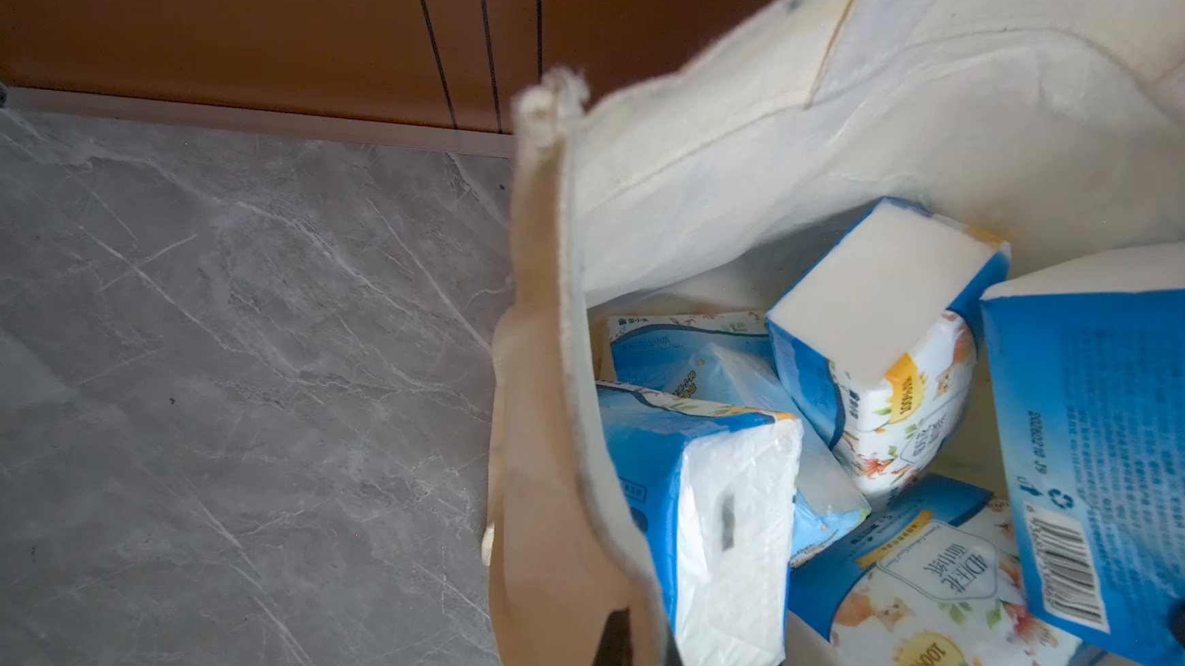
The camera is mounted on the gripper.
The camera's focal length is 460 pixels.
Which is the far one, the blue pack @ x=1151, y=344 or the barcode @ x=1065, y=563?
barcode
